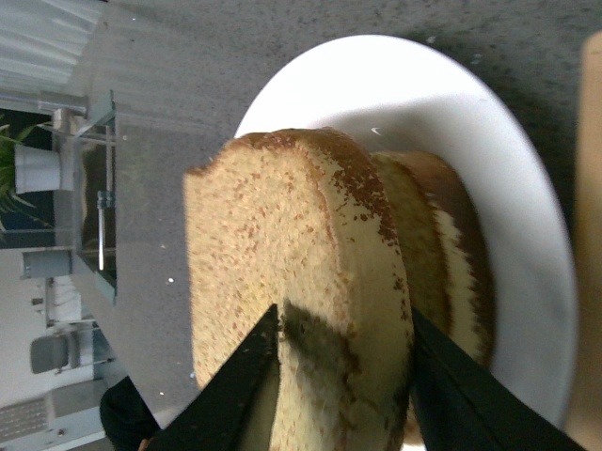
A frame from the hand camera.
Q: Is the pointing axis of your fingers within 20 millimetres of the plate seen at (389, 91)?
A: nope
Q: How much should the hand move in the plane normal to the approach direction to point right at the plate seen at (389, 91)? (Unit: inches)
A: Move 0.9 inches to the right and 1.8 inches up.
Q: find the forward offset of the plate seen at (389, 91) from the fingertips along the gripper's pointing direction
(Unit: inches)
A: 2.4 inches from the fingertips.
